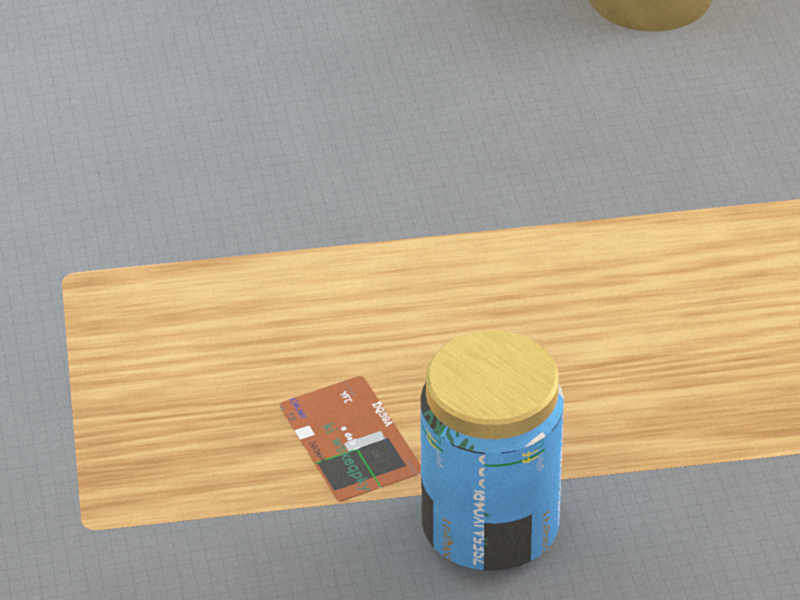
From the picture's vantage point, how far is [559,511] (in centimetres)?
168.9

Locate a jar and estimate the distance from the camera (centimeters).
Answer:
(491, 450), 161.0 centimeters

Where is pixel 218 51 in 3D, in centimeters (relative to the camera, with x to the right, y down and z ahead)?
(-11.9, -16.3, 201.2)

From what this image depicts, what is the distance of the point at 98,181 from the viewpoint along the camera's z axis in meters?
1.920

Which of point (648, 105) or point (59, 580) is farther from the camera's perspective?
point (648, 105)

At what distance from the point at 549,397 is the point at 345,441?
0.182 metres

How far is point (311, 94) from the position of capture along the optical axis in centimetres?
197.9

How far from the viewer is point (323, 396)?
1780 millimetres

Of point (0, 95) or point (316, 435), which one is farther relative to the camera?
point (0, 95)

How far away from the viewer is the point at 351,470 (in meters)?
1.737

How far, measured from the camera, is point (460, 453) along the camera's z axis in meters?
1.616

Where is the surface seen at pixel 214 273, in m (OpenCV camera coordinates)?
(-0.113, -0.016, 1.857)

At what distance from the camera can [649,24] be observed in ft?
6.618

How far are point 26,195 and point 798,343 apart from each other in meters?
0.489

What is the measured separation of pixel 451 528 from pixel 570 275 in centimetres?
24.8

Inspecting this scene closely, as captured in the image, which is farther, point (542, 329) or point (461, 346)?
point (542, 329)

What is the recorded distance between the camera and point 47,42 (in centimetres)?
202.1

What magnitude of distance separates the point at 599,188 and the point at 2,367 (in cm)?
39.0
